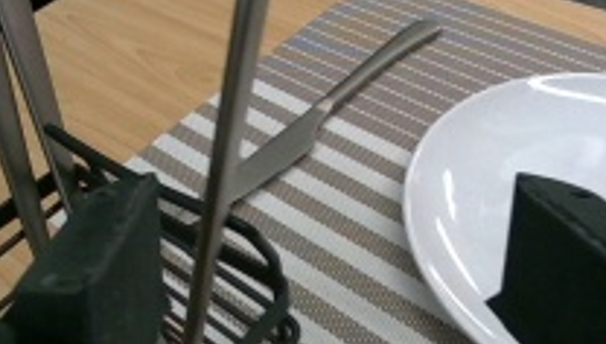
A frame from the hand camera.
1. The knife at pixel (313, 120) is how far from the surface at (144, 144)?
around 97 millimetres
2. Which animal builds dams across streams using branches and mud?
The beaver
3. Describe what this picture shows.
A gripper's dark fingers are over a table with a knife on a striped placemat, a white plate, and a black wire basket with upright metal pieces.
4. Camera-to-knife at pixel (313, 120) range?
around 355 millimetres
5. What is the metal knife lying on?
A striped placemat
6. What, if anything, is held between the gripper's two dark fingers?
Nothing appears to be held between the gripper's fingers.
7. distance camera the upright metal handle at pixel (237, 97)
around 103 millimetres
